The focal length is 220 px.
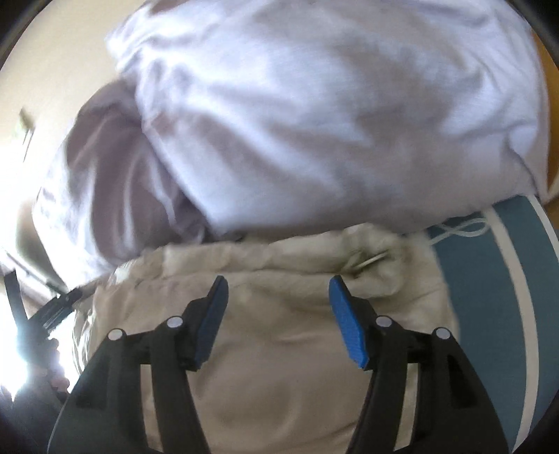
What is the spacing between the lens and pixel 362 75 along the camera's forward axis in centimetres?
12.6

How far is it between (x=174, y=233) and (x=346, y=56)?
296 mm

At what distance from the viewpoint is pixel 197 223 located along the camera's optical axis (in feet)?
0.960

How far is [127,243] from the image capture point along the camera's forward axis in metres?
0.279

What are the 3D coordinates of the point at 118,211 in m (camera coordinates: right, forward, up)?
(-0.243, 0.261, 0.024)

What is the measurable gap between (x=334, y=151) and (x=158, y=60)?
20.1cm

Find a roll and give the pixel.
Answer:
(265, 251)

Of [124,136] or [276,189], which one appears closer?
[276,189]

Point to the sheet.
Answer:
(489, 279)

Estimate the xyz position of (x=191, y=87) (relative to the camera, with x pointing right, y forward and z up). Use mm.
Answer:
(-82, 160, 132)

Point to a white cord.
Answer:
(461,227)

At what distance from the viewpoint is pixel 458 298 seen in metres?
0.178

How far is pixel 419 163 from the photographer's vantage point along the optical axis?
0.173 meters

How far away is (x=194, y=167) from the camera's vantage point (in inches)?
8.00

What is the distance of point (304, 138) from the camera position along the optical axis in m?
0.158

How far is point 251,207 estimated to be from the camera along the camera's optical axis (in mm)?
208

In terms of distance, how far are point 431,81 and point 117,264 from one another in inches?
18.96

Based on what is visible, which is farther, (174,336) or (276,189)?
(276,189)

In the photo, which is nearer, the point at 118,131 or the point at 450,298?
the point at 450,298

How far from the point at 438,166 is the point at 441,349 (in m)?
0.193
